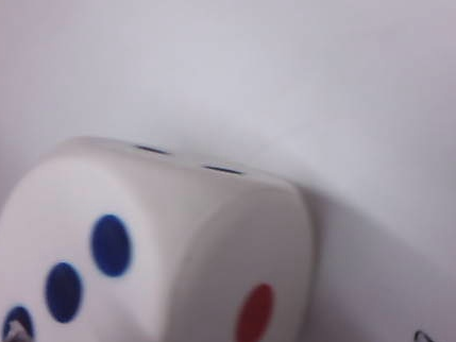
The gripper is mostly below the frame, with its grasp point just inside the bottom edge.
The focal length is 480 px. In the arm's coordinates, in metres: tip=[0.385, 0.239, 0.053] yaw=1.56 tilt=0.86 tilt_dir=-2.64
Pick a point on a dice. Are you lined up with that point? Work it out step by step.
Dice: pixel (155, 270)
Spot straight below the gripper: (373, 295)
Gap right in the image ≈ -0.027 m
Gap up in the image ≈ 0.011 m
Image right, in the arm's axes = (cos(yaw), sin(yaw)) = (cos(1.56), sin(1.56)) = (0.011, 1.000)
Image up, in the arm's axes = (-sin(yaw), cos(yaw)) = (-1.000, 0.011)
Move = gap right × image right + gap up × image up = -0.027 × (0.011, 1.000) + 0.011 × (-1.000, 0.011) = (-0.011, -0.027) m
New position = tip + move = (0.385, 0.239) + (-0.011, -0.027) = (0.374, 0.212) m
Distance to move = √((-0.011)² + (-0.027)²) = 0.029 m
Lined up (within 0.02 m)? 0.029 ≥ 0.02, so no
